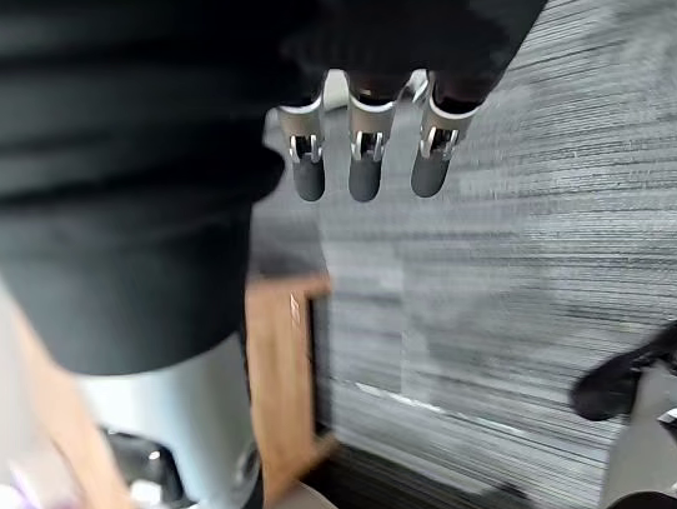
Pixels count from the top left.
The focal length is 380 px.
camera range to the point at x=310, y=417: 85.2 centimetres
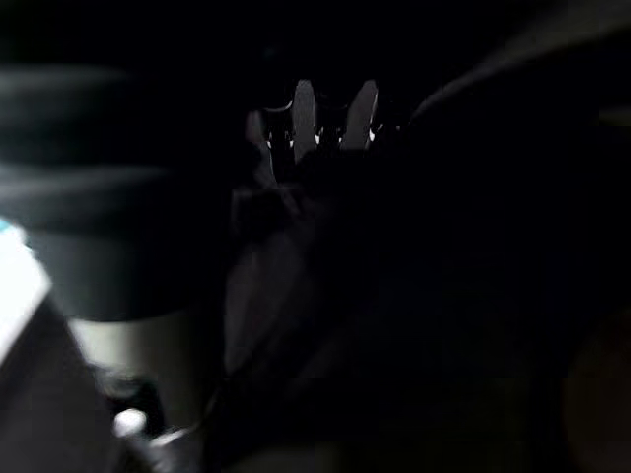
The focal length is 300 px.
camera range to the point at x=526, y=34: 9.3 centimetres
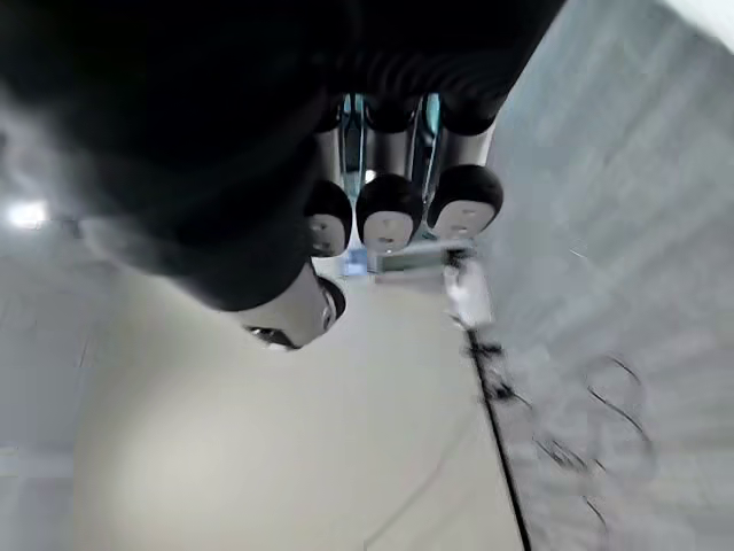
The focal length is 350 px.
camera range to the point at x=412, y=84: 6.5 centimetres
